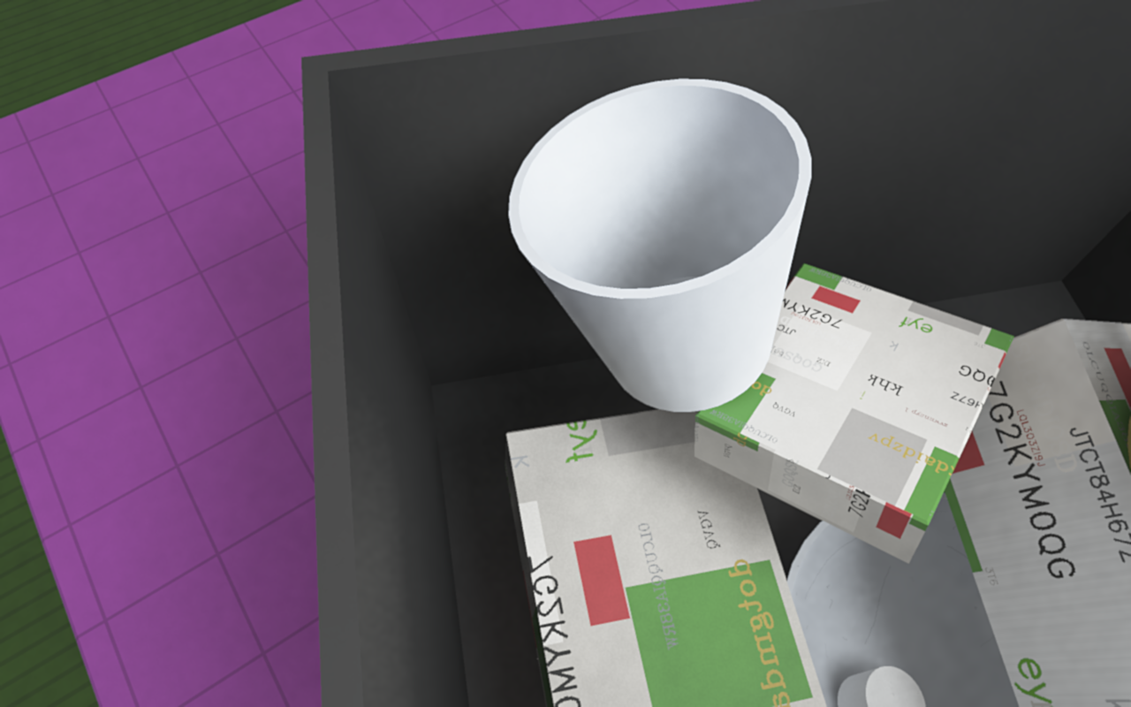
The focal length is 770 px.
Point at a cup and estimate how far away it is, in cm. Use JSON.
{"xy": [669, 223], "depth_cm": 27.1}
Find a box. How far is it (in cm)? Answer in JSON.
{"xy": [857, 408], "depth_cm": 25.4}
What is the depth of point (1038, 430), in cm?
27.2
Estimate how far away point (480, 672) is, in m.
0.356
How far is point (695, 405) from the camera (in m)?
0.256
